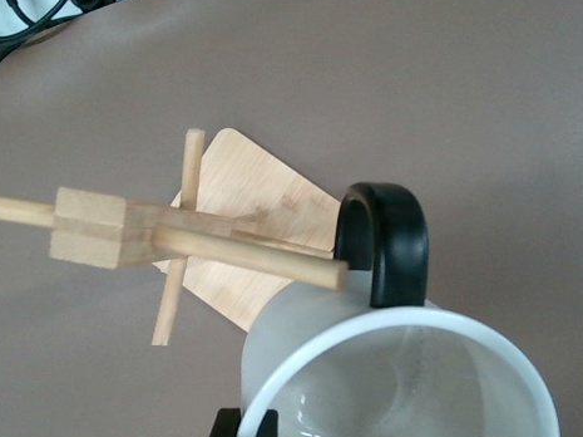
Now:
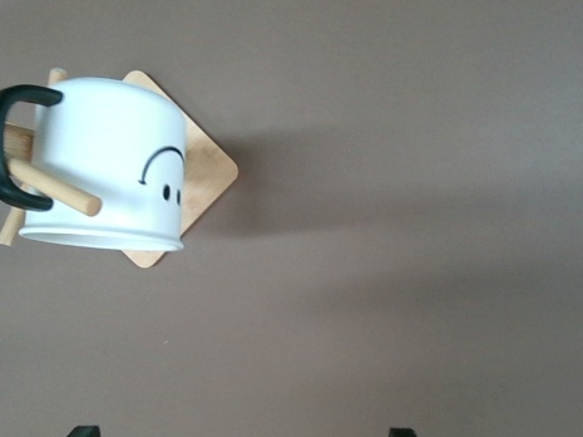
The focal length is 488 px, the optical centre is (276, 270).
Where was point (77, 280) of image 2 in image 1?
[188, 363]
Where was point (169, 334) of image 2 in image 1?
hidden
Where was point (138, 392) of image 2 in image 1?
out of view
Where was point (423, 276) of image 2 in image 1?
[581, 298]
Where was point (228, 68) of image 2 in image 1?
[323, 108]
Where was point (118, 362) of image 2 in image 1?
out of view
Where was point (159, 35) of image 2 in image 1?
[244, 88]
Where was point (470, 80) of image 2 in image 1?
out of view
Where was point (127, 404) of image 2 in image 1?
out of view
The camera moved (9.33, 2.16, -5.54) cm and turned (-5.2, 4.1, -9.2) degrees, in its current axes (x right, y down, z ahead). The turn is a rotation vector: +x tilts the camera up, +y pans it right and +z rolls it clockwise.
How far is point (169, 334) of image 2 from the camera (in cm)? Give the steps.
Match in image 1: hidden, so can't triangulate
Depth by eye ~ 57.5 cm
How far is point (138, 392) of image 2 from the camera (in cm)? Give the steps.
Match in image 1: out of view, so can't triangulate
Depth by eye ~ 58.7 cm
